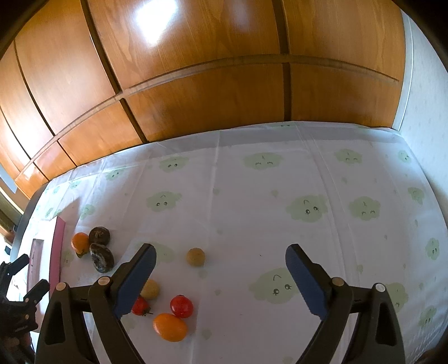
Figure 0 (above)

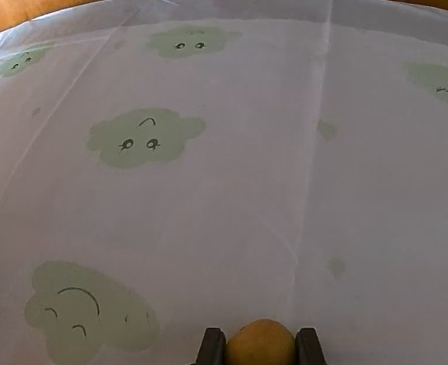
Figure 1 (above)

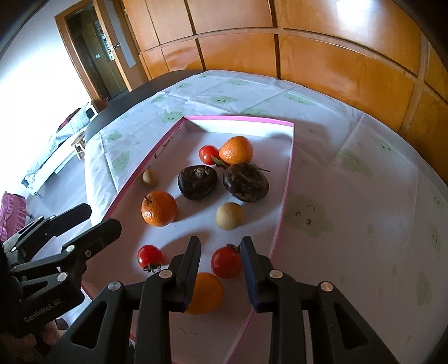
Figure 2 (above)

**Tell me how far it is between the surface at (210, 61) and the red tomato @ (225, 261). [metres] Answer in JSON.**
{"result_m": 0.731}

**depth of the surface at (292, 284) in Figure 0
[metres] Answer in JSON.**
{"result_m": 0.172}

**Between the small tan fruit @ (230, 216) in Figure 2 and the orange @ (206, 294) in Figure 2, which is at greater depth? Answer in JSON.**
{"result": "small tan fruit"}

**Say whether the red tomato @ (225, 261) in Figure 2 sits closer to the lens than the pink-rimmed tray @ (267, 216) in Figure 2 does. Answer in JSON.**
{"result": true}

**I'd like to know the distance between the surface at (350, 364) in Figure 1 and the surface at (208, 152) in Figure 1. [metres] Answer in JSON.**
{"result_m": 0.115}

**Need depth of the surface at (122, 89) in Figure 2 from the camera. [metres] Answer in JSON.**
{"result_m": 2.845}

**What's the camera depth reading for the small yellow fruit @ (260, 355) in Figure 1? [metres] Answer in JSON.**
{"result_m": 0.096}

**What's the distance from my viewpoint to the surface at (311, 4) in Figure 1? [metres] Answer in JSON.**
{"result_m": 0.258}

